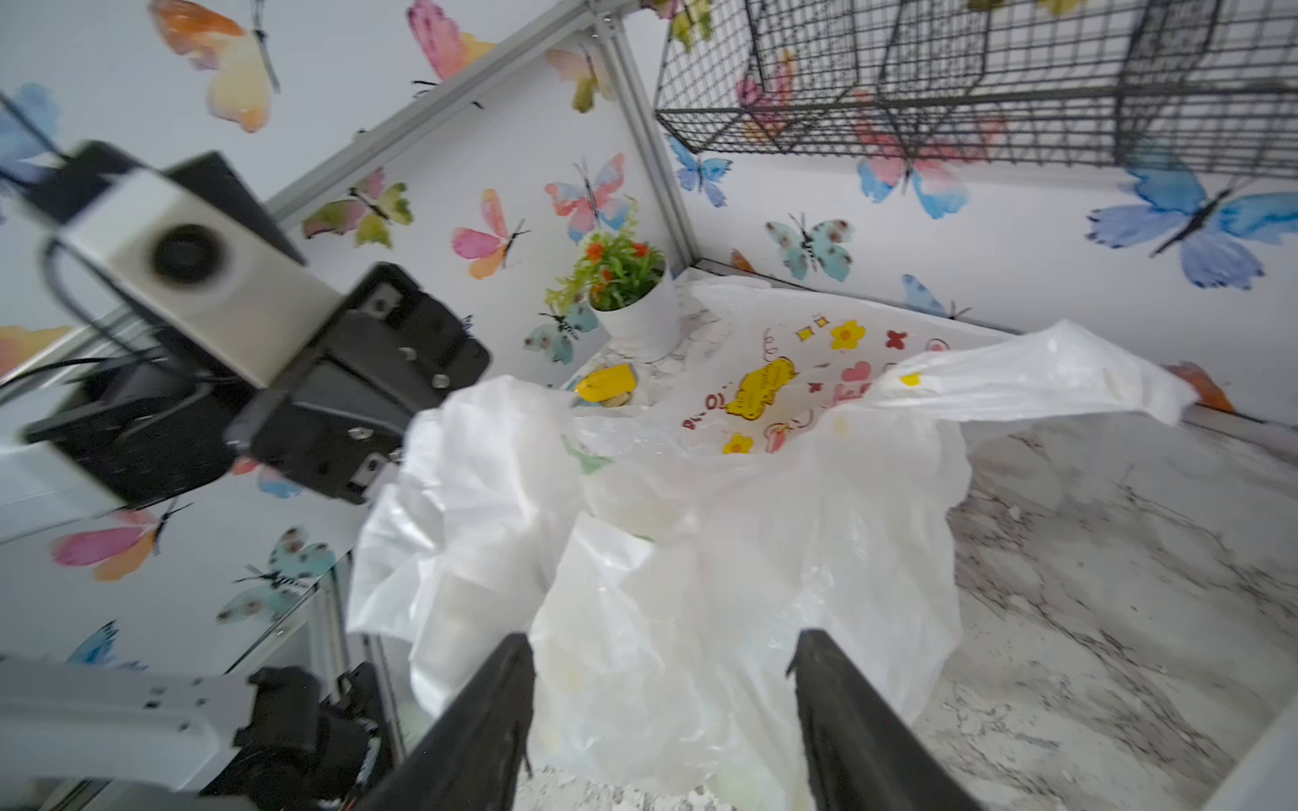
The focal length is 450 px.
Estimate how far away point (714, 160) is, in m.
0.677
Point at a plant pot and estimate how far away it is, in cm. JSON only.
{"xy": [642, 328], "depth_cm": 64.6}
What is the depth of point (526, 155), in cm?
66.3
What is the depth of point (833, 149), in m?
0.508
